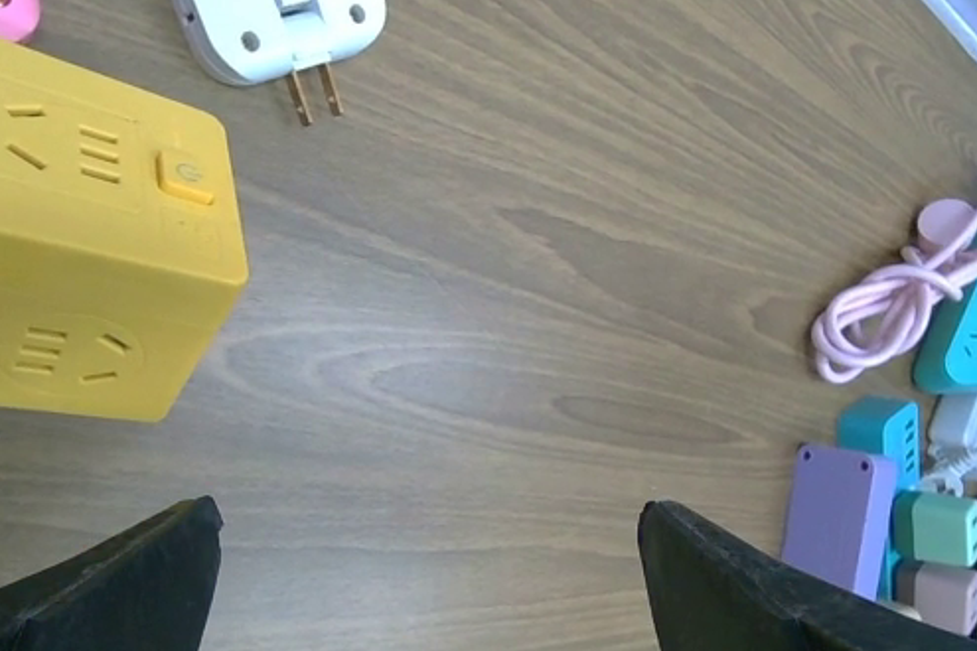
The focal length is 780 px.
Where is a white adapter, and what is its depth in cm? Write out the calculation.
Pixel: (271, 12)
Endpoints: (188, 35), (377, 35)
Size in the image = 377 - 188 = 189 px
Real size ~ 6.0 cm
Distance from the camera = focal length * real size / size in the image = 780 * 6.0 / 189 = 24.8 cm
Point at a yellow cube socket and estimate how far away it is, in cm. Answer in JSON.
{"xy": [83, 261], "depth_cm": 15.3}
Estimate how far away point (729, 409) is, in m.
0.43
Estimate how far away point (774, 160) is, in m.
0.42
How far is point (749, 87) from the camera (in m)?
0.40
